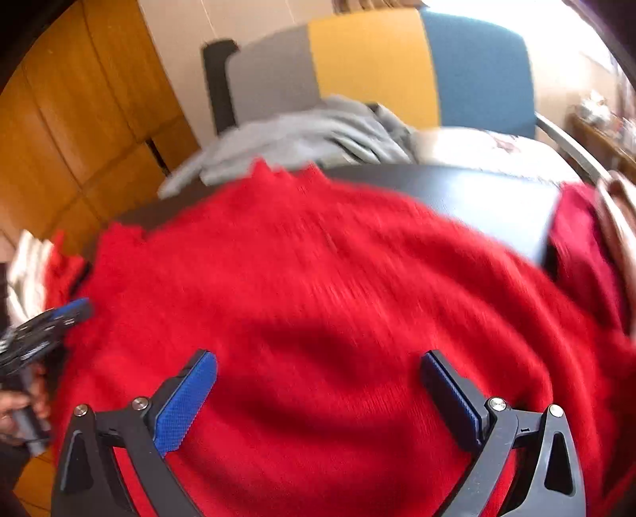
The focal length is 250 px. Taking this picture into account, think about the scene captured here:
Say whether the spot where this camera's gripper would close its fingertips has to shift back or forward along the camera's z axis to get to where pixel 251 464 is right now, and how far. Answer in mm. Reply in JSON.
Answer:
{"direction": "back", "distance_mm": 39}

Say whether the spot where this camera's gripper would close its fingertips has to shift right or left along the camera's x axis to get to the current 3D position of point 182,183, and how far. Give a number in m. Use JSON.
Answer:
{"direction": "left", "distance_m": 0.417}

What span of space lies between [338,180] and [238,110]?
81.2cm

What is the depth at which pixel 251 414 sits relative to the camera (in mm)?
112

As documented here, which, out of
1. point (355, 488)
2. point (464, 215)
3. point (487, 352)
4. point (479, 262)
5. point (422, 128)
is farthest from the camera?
point (422, 128)

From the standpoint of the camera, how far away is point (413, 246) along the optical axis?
0.155 m

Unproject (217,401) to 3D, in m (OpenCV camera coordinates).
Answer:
(-0.055, 0.069, 0.117)

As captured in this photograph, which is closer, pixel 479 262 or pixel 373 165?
pixel 479 262

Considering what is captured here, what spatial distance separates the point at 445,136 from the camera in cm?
49.2

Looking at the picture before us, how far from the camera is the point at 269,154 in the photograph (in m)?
0.571

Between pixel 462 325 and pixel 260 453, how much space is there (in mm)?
125

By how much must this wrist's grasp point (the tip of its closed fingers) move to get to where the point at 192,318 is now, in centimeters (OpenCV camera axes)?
(-8.5, -1.0, 2.0)

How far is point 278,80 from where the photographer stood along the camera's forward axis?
0.650 metres

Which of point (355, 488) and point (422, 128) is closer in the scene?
point (355, 488)

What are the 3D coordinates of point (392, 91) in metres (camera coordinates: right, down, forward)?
(0.234, -0.580, 0.568)

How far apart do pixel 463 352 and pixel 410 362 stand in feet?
0.110

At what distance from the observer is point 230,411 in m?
0.114

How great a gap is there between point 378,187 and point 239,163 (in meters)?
0.488

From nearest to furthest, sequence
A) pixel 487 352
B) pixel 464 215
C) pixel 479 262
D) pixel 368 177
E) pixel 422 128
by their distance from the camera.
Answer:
pixel 487 352 < pixel 479 262 < pixel 464 215 < pixel 368 177 < pixel 422 128

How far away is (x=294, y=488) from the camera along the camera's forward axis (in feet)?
0.271

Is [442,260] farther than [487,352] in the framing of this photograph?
Yes

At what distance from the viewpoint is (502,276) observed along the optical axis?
0.392ft

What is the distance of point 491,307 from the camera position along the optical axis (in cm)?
12.1

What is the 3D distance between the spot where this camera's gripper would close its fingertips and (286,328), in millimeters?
20

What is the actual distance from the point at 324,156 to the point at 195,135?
108.9 centimetres

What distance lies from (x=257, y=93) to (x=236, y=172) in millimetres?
426

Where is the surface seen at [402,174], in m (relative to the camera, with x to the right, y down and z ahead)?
(0.105, -0.129, 0.270)
